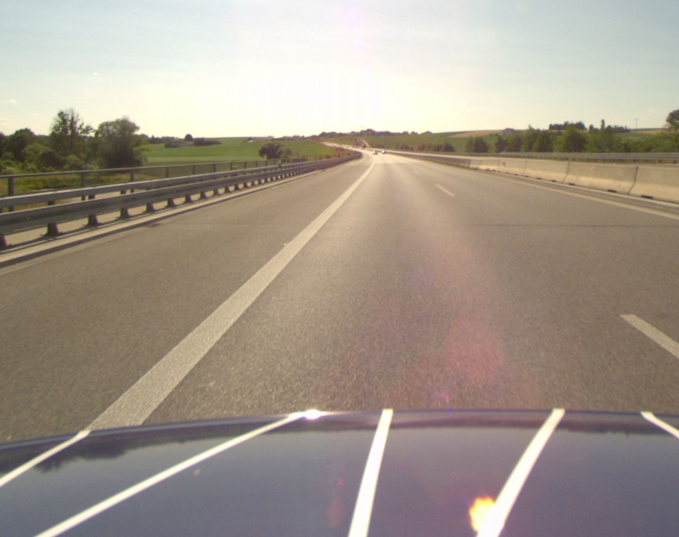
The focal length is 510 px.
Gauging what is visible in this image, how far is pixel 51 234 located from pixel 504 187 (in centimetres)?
1557

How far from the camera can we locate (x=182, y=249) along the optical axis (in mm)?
9593

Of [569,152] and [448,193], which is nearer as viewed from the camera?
[448,193]

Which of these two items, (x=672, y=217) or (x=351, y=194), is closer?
(x=672, y=217)

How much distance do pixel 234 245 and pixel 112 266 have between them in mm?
2096

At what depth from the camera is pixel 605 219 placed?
10.5 meters

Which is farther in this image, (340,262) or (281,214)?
(281,214)

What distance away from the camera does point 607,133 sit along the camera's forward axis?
59.6 meters

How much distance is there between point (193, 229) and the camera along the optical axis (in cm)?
1194

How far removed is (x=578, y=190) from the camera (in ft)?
54.8

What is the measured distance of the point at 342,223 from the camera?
39.3 ft

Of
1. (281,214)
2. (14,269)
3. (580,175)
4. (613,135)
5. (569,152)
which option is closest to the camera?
(14,269)

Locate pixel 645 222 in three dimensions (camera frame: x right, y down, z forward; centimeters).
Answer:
(635, -89, 997)

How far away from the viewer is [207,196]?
1837cm

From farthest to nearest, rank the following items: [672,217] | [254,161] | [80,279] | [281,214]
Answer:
1. [254,161]
2. [281,214]
3. [672,217]
4. [80,279]

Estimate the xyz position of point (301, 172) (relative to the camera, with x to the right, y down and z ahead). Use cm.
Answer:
(-279, -710, 3754)

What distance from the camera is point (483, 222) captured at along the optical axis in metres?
11.0

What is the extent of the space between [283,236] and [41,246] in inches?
172

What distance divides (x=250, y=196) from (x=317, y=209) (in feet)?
20.7

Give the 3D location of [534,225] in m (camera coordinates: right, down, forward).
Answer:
(4.08, -0.87, 10.24)

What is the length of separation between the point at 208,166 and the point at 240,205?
16.5 feet

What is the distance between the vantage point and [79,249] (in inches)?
390

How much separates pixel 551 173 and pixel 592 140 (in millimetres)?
46386
